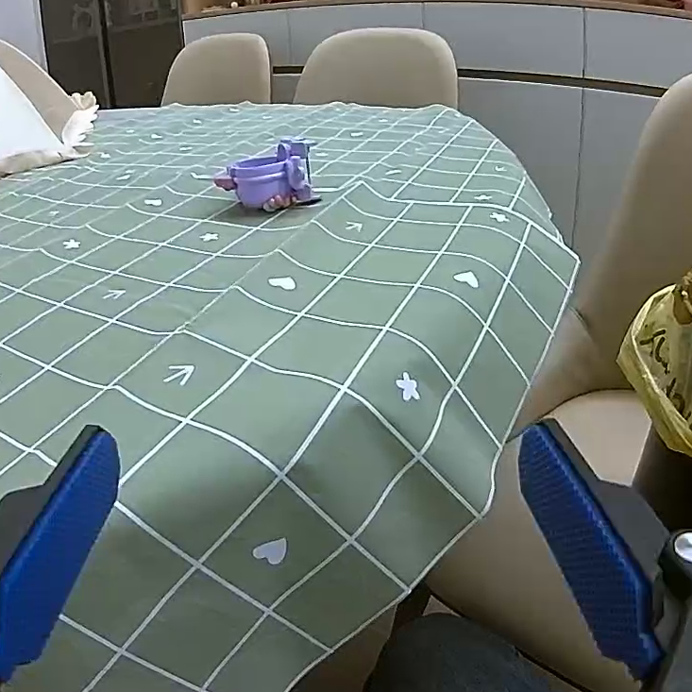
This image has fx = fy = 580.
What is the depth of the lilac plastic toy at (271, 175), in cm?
45.6
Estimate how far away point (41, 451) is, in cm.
21.1
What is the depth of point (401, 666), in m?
0.36
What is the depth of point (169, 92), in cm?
159.2
